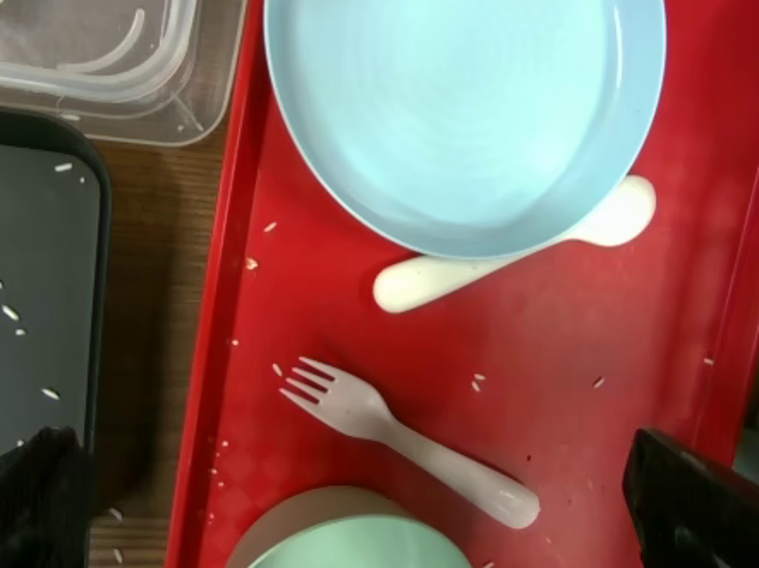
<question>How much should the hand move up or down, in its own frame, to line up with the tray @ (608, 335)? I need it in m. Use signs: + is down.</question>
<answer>0.091</answer>
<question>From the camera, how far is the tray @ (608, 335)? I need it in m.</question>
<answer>0.292</answer>
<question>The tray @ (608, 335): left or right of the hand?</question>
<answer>right</answer>
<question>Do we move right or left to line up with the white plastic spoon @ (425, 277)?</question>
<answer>right</answer>
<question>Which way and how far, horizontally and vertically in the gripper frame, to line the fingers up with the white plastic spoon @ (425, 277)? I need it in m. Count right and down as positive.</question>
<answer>0.030, 0.045</answer>
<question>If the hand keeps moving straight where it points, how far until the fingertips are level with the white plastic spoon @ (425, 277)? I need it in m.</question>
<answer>0.152</answer>
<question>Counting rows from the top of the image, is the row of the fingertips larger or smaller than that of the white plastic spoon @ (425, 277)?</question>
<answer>larger</answer>
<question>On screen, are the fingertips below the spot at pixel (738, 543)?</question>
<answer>no</answer>
